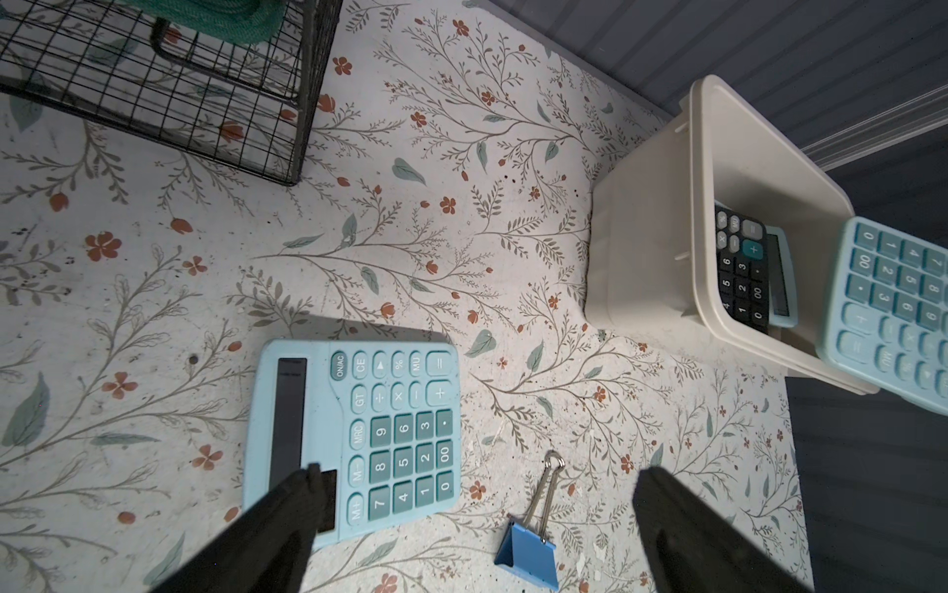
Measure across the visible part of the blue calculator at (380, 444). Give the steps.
Physical size ≈ 14.4 cm
Edge pixels: (247, 442), (460, 446)
Size in the image = sqrt((460 - 247)^2 + (446 - 442)^2) = 213 px
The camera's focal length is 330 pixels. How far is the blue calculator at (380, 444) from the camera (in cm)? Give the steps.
Depth = focal length * physical size / size in the image = 330 * 14.4 / 213 = 22.3 cm
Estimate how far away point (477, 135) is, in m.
0.341
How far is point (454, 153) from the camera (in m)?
0.325
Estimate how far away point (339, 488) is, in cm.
21.4
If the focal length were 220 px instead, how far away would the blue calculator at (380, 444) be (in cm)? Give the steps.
Depth = focal length * physical size / size in the image = 220 * 14.4 / 213 = 14.9 cm
